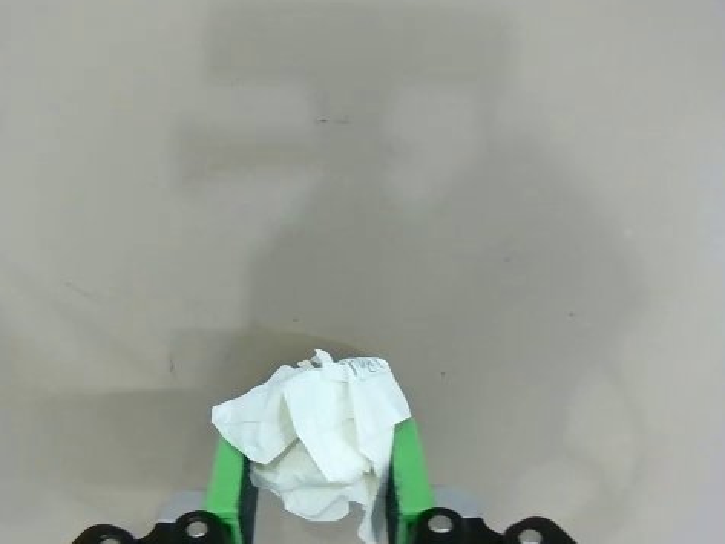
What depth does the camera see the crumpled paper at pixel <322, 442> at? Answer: The distance from the camera to the crumpled paper at pixel <322, 442> is 11.8 cm.
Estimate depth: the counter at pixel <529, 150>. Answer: The distance between the lens and the counter at pixel <529, 150> is 14.0 cm.
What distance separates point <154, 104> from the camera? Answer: Relative to the camera, point <154, 104> sits at a depth of 13.3 cm.
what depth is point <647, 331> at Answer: Point <647, 331> has a depth from the camera of 15.5 cm.
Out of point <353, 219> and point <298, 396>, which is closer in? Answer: Between point <353, 219> and point <298, 396>, the one that comes first in depth is point <298, 396>.
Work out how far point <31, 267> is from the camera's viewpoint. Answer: From the lens, point <31, 267> is about 14.1 cm away.
